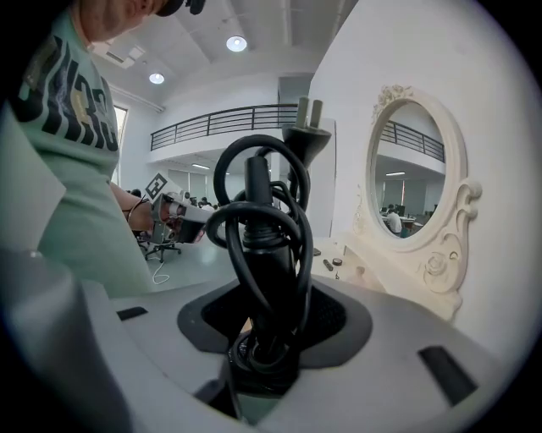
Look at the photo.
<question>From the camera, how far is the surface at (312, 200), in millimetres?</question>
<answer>It's roughly 1286 mm from the lens.</answer>
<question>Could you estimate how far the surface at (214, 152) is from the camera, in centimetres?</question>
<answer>377.4 cm, roughly.</answer>
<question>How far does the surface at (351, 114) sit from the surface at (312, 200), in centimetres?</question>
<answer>Somewhere around 84.1 cm.</answer>
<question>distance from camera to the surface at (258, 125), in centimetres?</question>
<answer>I'd say 332.6 cm.</answer>
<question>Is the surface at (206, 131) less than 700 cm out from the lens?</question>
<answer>Yes.</answer>
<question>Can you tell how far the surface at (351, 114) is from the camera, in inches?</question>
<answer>Somewhere near 28.1 in.</answer>
